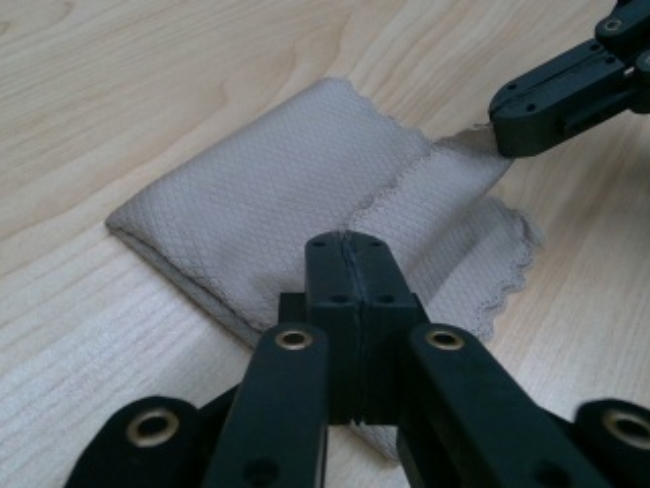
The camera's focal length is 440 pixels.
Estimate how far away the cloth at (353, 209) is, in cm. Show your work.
Actual size ~ 16.1 cm
Edges: (108, 218), (502, 205)
Size in pixels = sqrt((502 - 108)**2 + (218 - 205)**2) = 394 px
Distance from the camera = focal length * actual size / size in pixels = 440 * 16.1 / 394 = 18.0 cm
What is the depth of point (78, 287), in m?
0.142
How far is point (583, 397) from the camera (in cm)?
15.0
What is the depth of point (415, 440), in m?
0.071
